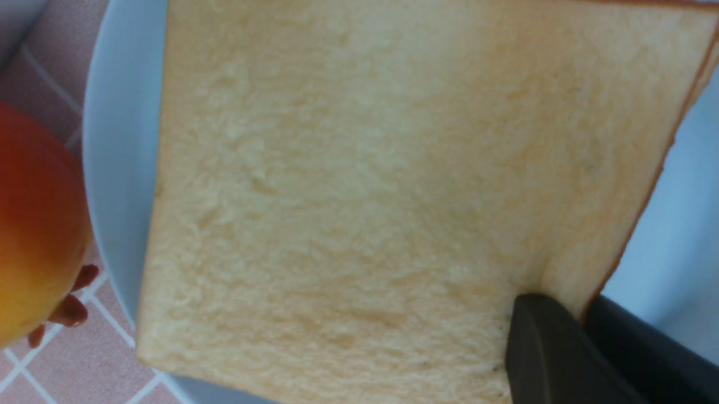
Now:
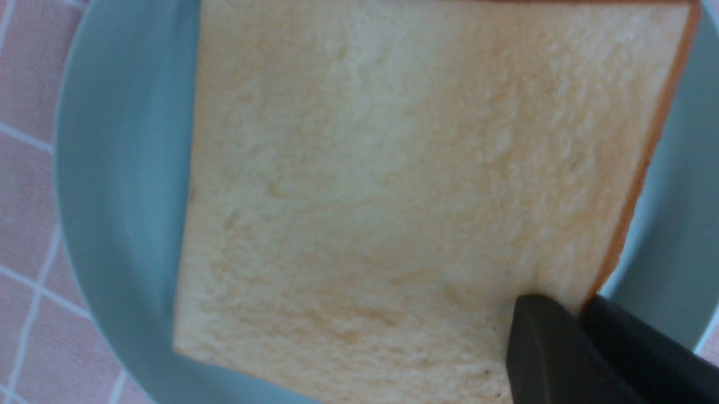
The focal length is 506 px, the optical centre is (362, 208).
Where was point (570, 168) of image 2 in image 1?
moved
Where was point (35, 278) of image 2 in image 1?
out of view
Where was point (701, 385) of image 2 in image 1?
on the gripper
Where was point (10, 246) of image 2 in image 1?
out of view
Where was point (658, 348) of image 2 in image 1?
on the gripper
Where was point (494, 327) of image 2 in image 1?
moved
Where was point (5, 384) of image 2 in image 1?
out of view
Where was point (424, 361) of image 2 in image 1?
moved
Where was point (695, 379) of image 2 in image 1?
on the gripper
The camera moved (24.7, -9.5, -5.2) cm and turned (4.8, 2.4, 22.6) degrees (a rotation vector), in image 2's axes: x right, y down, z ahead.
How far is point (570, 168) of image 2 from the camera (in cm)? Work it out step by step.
Match in image 1: it moved, so can't triangulate
Estimated depth ≈ 10.0 cm
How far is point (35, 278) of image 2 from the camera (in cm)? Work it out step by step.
Match in image 1: out of view, so can't triangulate
Estimated depth ≈ 17.9 cm
